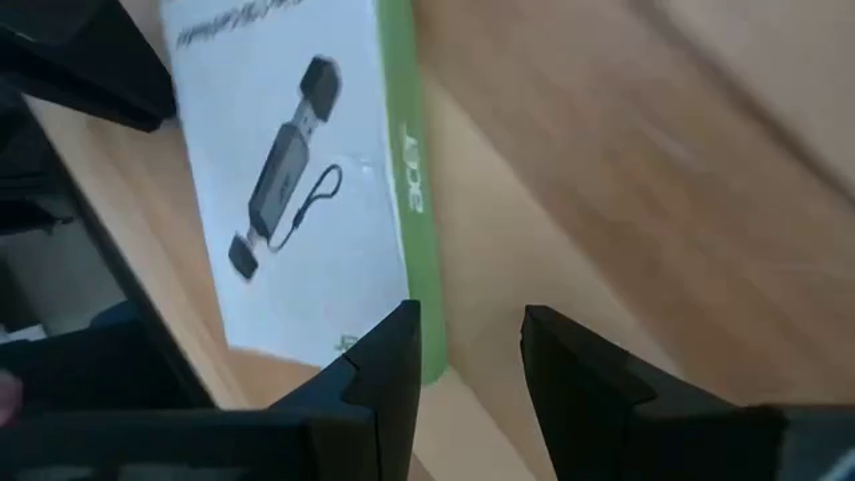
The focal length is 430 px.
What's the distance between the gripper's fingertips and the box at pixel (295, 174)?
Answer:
6.7 centimetres
